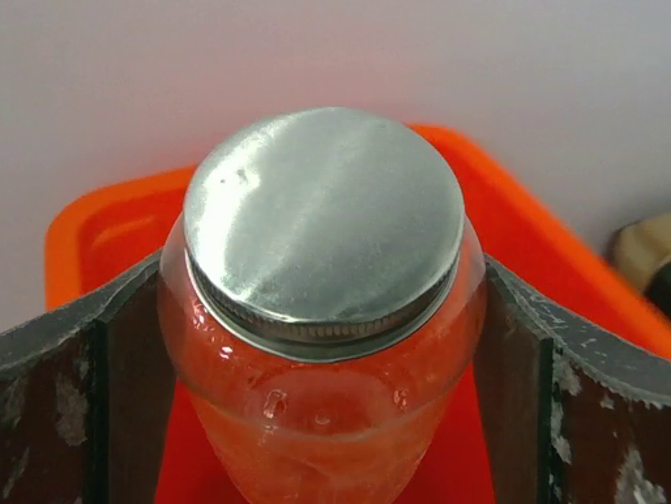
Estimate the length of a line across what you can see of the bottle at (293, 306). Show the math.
Physical span ≈ 6.8 cm
Edge pixels: (158, 306), (484, 306)
Span in the image = 484 − 158 = 326 px
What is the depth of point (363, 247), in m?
0.10
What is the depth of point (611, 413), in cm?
6.4
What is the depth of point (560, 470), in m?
0.08
